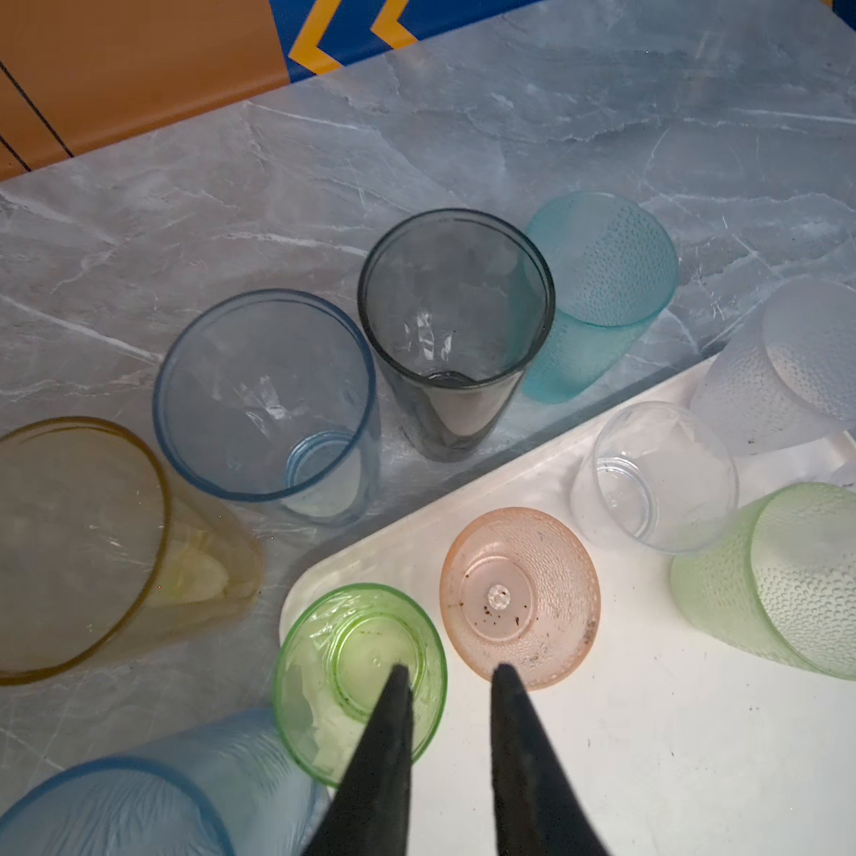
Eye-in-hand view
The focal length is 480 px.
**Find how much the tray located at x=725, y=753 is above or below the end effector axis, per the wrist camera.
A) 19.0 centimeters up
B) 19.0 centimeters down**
B)

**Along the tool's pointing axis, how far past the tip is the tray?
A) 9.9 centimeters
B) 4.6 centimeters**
A)

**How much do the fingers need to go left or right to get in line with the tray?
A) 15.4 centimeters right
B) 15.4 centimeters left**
A)

